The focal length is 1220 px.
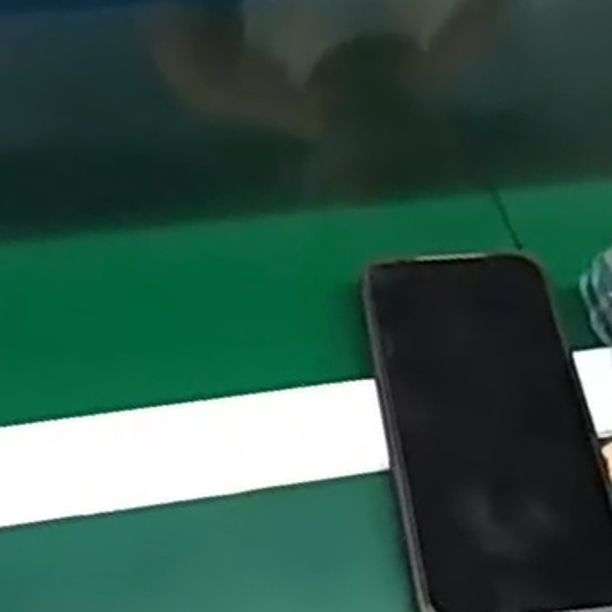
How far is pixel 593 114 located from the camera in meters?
1.45

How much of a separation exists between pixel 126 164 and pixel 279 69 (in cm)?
20.1

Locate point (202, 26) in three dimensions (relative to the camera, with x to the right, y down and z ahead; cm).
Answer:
(-10.9, -29.7, 129.2)

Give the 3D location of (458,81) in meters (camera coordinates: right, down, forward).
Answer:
(0.176, -0.259, 1.401)

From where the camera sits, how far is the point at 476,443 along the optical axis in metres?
0.45

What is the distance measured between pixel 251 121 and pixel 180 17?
0.14 meters

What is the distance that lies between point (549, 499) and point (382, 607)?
7.5 centimetres

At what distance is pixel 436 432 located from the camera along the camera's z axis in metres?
0.45

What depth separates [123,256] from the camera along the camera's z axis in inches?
22.90

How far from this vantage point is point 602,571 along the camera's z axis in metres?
0.42

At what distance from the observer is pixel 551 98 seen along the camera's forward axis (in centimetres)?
143.4

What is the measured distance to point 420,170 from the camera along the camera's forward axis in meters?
1.42

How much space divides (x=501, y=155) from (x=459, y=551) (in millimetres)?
1060

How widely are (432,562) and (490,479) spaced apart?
0.135 ft

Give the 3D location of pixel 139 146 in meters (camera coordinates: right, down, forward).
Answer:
(-0.184, -0.177, 1.354)

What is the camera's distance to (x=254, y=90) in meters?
1.34

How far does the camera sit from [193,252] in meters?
0.58

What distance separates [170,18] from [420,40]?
0.29 m
